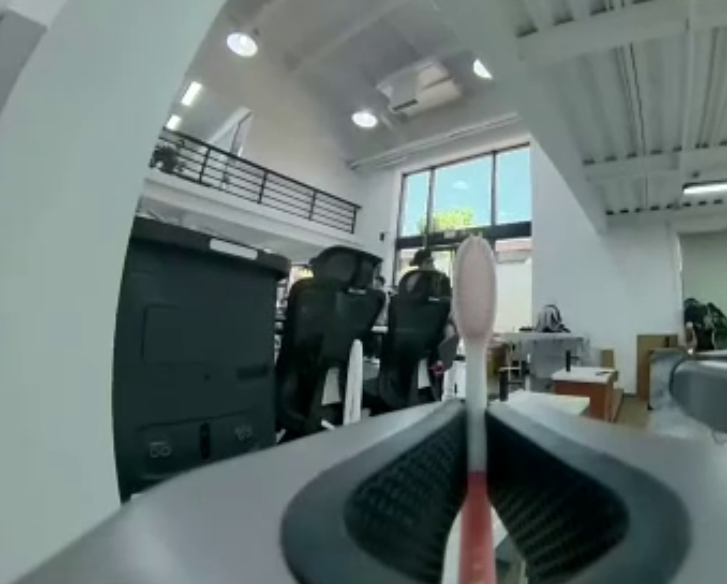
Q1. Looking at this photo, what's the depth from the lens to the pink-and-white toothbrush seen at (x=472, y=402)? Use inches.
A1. 4.2

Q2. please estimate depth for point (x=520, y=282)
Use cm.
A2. 519.6

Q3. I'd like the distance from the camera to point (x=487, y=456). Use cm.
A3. 10.5

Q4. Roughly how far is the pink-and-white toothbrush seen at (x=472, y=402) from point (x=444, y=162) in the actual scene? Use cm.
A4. 733.1

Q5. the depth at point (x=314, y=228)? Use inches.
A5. 287.5

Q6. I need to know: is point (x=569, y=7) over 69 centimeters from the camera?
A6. yes

